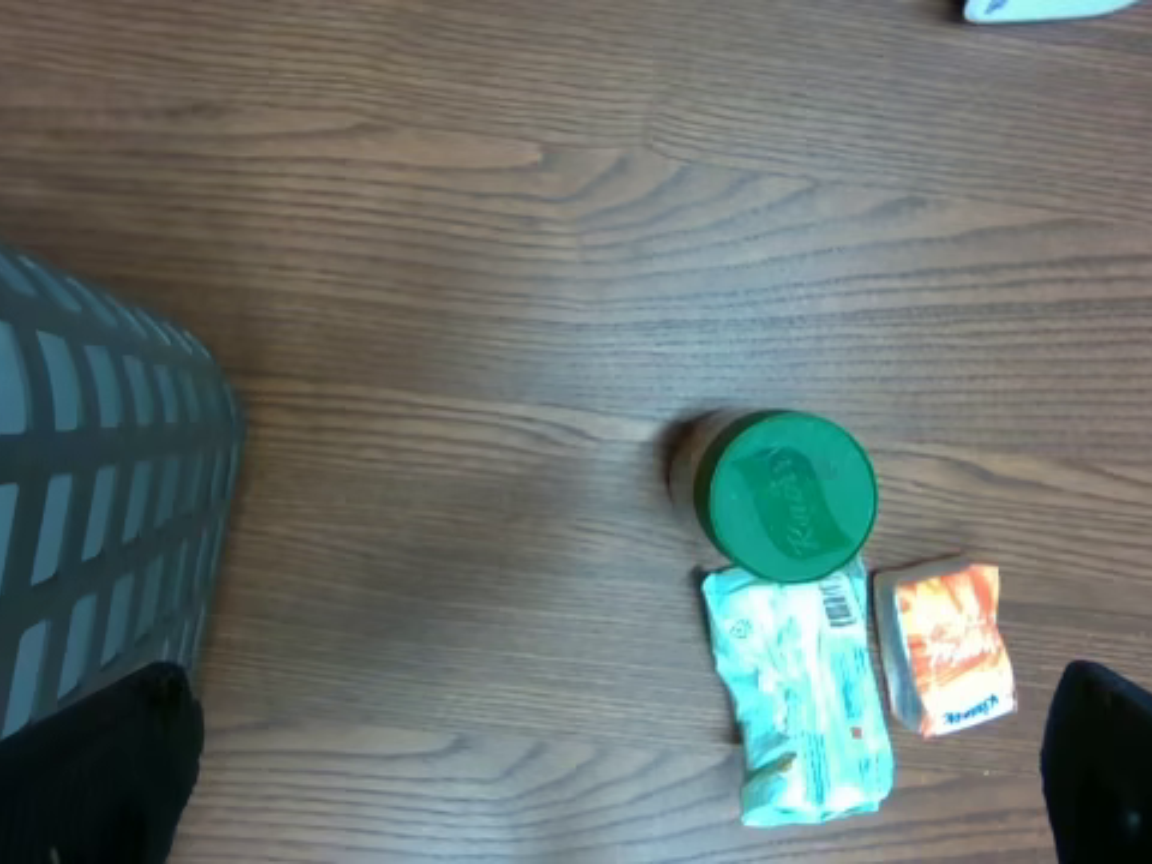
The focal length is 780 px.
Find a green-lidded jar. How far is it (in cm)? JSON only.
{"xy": [776, 490], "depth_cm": 29.4}
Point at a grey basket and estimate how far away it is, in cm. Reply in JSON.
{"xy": [30, 428], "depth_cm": 15.8}
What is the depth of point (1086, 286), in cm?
38.4
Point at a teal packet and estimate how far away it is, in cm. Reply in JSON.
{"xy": [786, 627], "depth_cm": 35.7}
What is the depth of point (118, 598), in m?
0.225
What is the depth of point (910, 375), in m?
0.381
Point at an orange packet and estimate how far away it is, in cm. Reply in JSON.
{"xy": [946, 663], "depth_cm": 35.7}
